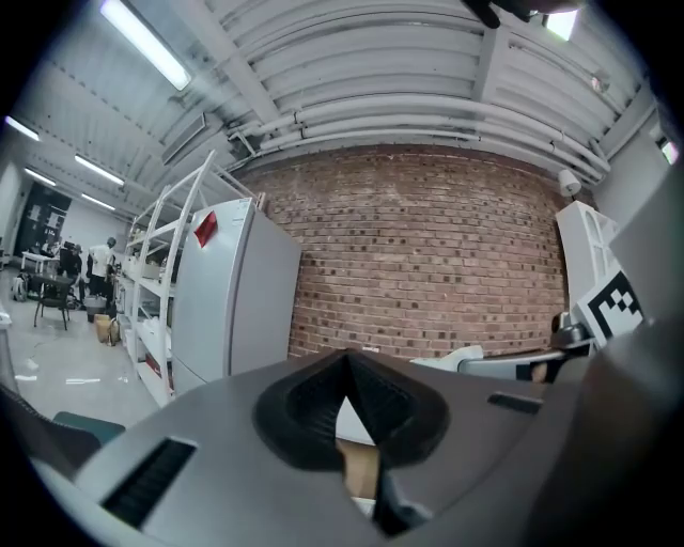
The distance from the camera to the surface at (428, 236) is 99.3 centimeters.
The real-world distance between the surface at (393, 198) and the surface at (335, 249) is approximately 58.0 centimeters.
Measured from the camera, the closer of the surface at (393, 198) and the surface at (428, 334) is the surface at (428, 334).
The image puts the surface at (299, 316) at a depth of 109.6 centimeters.
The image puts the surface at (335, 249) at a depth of 113.0 centimeters.
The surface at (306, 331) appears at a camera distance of 106.4 centimeters.
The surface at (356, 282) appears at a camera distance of 105.0 centimeters.
